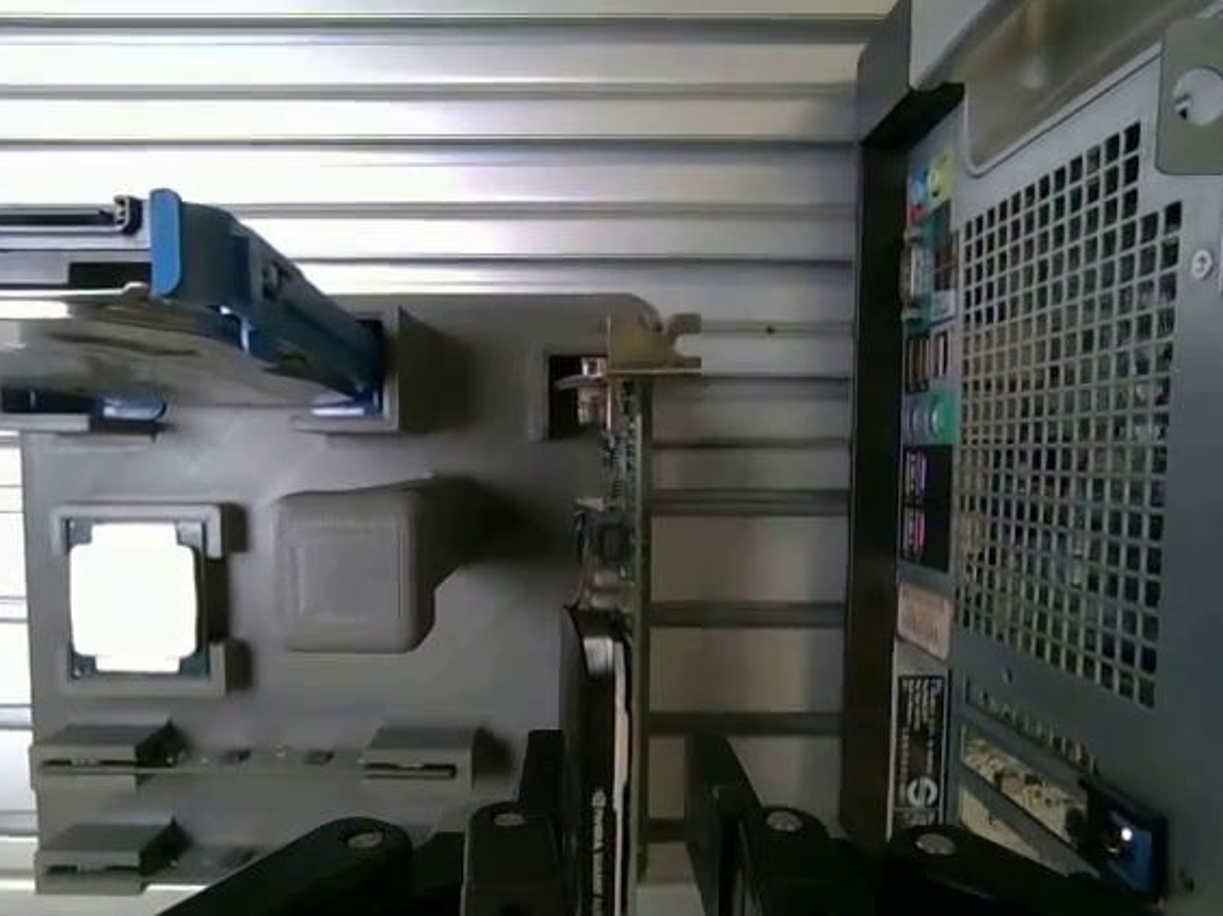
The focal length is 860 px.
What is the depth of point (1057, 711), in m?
0.186
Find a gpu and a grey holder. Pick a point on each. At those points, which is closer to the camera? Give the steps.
Gpu: at (611, 561), depth ≈ 22.4 cm
Grey holder: at (358, 566), depth ≈ 15.2 cm
Depths: 15.2 < 22.4
Closer to the camera: grey holder
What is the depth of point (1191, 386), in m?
0.144
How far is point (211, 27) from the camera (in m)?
0.289
